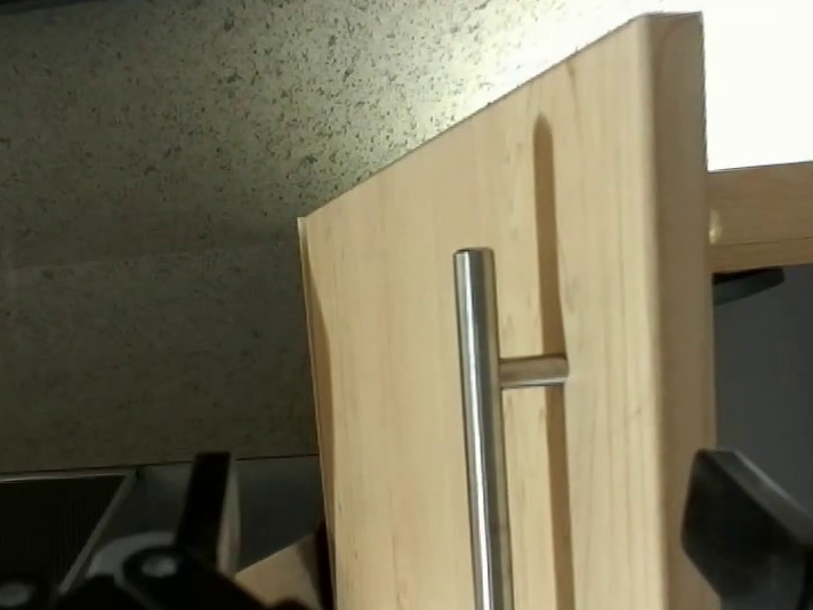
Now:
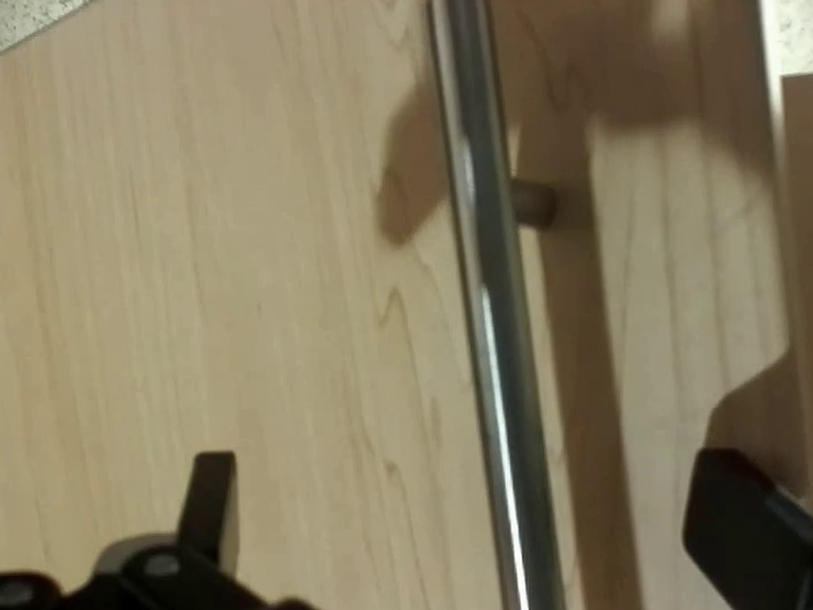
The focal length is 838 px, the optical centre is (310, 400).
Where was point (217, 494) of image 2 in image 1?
on the gripper
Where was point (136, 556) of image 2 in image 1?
on the gripper
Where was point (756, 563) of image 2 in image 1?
on the gripper
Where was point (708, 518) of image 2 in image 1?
on the gripper
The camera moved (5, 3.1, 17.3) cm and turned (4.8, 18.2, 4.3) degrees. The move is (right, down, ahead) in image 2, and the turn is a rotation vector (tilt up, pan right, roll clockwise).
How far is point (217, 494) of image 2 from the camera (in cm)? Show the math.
Match in image 1: it moves with the camera, so can't triangulate
Depth by eye ≈ 13.7 cm
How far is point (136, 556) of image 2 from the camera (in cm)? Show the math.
Match in image 1: it moves with the camera, so can't triangulate
Depth by eye ≈ 11.6 cm
